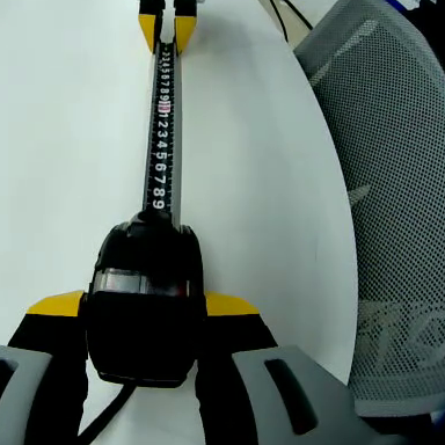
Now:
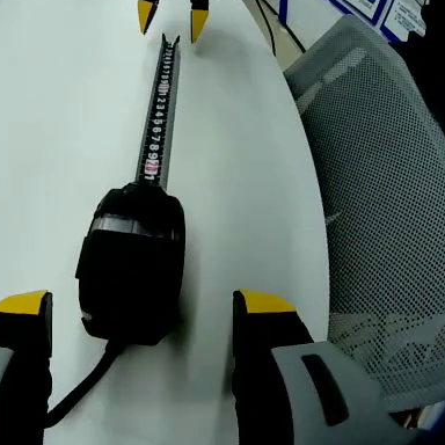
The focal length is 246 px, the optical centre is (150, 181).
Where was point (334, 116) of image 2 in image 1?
[351, 94]
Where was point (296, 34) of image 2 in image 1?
[295, 5]
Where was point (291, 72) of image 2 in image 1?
[302, 50]
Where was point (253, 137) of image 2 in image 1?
[268, 125]
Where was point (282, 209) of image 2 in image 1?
[305, 203]
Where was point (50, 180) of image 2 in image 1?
[57, 197]
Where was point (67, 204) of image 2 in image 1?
[77, 221]
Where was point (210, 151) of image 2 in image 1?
[224, 146]
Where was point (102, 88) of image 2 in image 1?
[102, 89]
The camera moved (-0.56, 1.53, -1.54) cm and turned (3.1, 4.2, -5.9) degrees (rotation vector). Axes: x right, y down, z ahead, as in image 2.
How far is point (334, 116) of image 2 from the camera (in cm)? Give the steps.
Same point in image 1: (351, 94)
Lens distortion: too large to triangulate
Estimated depth ~ 23.0 cm
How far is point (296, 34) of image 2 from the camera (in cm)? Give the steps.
Same point in image 1: (295, 5)
Lens distortion: too large to triangulate
Estimated depth ~ 201.5 cm
